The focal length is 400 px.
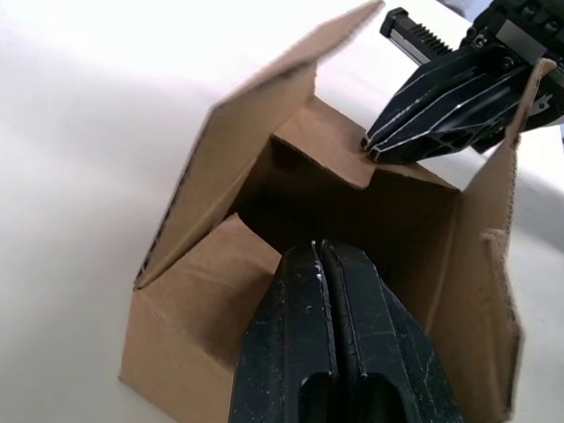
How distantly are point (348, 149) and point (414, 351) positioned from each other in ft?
0.26

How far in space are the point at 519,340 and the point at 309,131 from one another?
83 mm

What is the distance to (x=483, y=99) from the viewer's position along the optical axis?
0.14 m

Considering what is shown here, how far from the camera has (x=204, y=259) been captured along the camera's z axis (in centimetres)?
9.3

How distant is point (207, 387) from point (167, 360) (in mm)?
12

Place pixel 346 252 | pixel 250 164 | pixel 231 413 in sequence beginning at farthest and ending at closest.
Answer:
pixel 250 164 > pixel 346 252 > pixel 231 413

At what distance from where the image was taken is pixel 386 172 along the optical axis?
0.431ft

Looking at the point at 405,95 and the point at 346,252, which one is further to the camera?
the point at 405,95

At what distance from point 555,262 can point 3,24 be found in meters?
0.36

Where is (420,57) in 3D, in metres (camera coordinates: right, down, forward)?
(0.064, -0.071, 0.185)

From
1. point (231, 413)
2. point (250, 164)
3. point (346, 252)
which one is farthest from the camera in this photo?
point (250, 164)

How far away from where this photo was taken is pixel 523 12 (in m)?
0.14

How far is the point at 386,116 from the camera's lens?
0.13 meters

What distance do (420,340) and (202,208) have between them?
57 millimetres

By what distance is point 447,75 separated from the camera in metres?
0.14

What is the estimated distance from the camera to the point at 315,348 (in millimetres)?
57

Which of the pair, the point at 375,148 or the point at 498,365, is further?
the point at 375,148

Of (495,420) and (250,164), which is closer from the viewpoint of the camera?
(495,420)

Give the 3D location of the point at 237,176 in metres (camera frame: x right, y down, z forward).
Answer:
(-0.013, -0.010, 0.113)

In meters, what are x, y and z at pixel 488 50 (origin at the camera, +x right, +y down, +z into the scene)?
(0.076, -0.059, 0.146)

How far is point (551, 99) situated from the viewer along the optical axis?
15.5cm

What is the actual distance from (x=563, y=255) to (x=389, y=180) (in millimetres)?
213

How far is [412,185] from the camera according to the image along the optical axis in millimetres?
137
